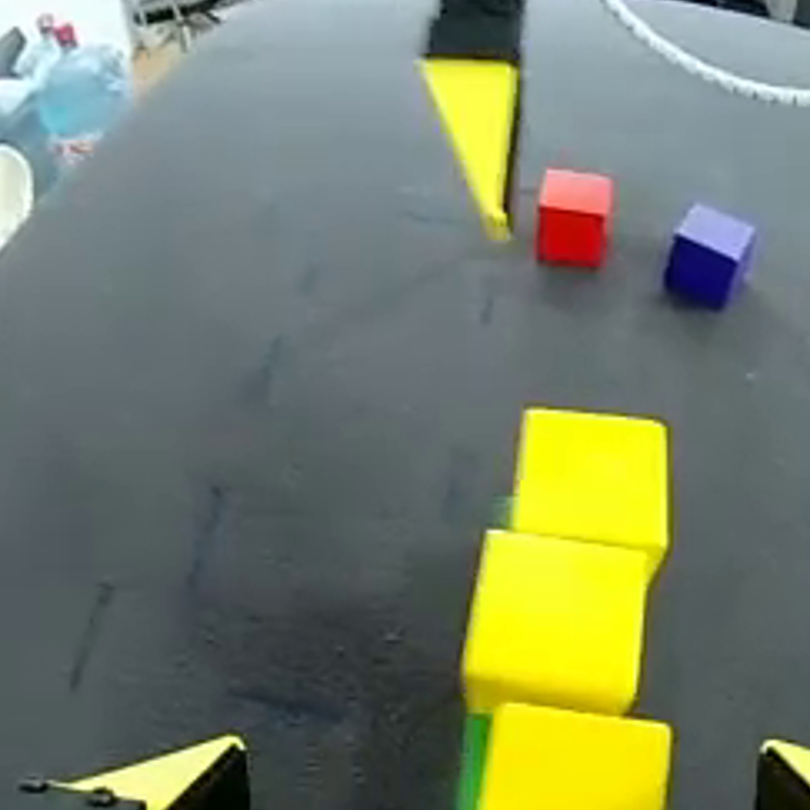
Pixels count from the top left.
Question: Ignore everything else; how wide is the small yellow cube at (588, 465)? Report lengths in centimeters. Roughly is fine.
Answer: 3 centimeters

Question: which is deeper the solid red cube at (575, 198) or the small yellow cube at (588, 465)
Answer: the solid red cube

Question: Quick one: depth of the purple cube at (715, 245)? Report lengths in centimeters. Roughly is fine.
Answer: 28 centimeters

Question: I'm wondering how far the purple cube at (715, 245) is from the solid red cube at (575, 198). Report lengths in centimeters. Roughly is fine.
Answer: 6 centimeters

